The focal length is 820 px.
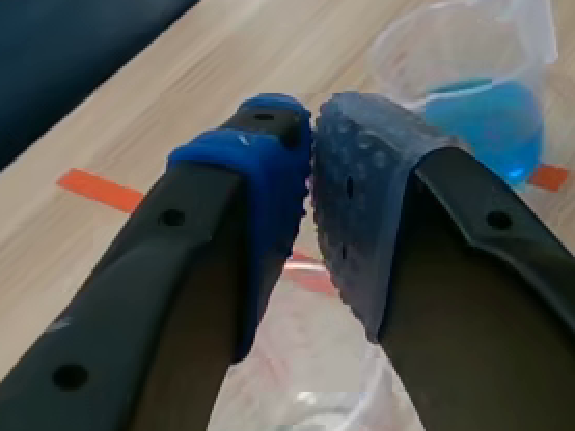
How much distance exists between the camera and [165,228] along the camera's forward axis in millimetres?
88

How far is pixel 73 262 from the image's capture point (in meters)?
0.535

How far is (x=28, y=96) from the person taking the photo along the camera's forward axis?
2.379 ft

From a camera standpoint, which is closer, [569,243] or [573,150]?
[569,243]

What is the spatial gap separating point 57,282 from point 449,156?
0.456 meters

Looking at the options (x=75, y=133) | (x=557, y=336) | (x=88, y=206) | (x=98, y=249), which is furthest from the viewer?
(x=75, y=133)

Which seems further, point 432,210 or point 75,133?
point 75,133

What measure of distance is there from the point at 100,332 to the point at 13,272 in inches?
19.72

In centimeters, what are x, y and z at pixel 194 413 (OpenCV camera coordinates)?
(-1.0, 2.1, 9.0)

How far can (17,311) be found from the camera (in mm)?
515

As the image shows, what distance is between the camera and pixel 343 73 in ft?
1.984

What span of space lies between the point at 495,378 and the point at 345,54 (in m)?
0.552

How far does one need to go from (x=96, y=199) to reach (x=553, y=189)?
0.305 meters

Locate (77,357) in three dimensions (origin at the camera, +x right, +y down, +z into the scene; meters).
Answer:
(-0.018, 0.012, 0.069)

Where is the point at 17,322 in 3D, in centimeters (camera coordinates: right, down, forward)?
(-16.8, 6.6, 50.6)

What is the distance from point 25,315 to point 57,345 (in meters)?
0.464

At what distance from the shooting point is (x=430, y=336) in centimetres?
10.1

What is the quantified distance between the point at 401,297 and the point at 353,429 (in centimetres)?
27.4

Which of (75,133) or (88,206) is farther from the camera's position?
(75,133)

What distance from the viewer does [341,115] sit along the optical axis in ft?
0.399

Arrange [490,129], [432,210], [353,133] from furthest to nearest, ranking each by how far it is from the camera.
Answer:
[490,129], [353,133], [432,210]

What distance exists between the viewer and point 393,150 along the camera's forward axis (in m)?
0.106

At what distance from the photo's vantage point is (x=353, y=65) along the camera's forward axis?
60.8 centimetres
